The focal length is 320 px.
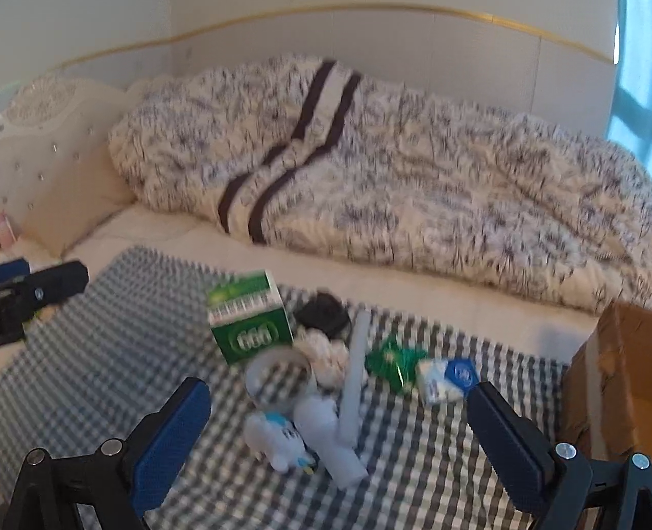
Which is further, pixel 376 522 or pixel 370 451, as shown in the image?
pixel 370 451

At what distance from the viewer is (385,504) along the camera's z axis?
234 millimetres

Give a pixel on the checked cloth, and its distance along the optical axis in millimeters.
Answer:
(218, 526), 208 millimeters

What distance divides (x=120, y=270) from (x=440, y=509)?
0.657 m

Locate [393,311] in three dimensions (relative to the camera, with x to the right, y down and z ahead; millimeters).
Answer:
(98, 67, 445)

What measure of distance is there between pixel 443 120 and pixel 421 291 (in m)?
0.509

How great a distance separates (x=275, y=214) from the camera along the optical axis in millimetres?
602

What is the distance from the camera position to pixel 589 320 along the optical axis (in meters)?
0.399

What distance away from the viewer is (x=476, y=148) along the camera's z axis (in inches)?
26.54

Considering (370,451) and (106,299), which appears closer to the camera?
(370,451)

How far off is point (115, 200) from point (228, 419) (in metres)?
0.805

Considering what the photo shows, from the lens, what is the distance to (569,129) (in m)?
0.631

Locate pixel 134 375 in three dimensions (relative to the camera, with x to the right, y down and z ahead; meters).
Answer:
(-0.268, 0.146, 0.358)

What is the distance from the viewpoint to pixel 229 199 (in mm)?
644

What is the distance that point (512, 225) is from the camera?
497 millimetres

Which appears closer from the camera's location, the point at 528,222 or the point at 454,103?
the point at 528,222

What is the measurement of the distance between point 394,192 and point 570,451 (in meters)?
0.591

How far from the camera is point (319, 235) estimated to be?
22.05 inches
